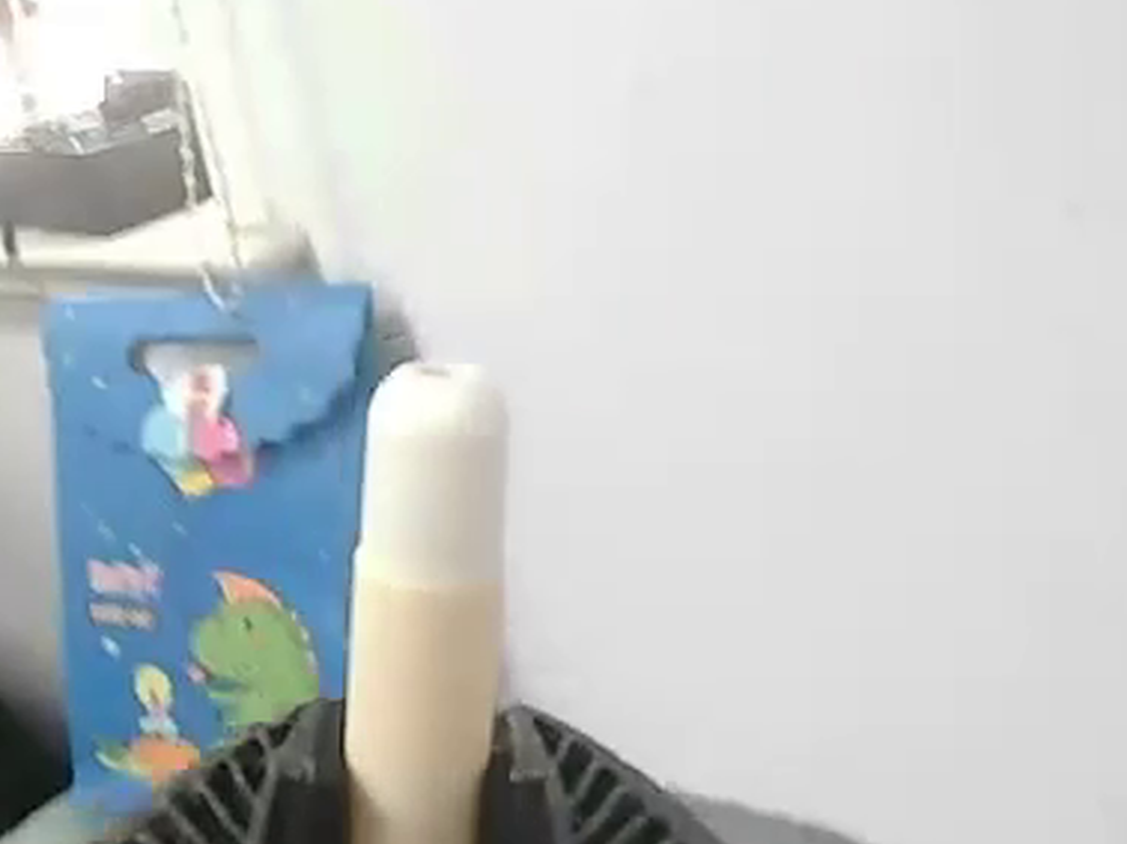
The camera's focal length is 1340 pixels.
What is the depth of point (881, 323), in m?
0.520
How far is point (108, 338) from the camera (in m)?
0.757
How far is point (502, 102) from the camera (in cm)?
58.9
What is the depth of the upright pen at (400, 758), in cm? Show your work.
Actual size: about 1.3 cm
Edge pixels: (347, 753), (483, 767)
Size in the image = sqrt((483 - 347)^2 + (767 - 753)^2) = 137 px
Depth = focal length * actual size / size in the image = 1340 * 1.3 / 137 = 12.7 cm
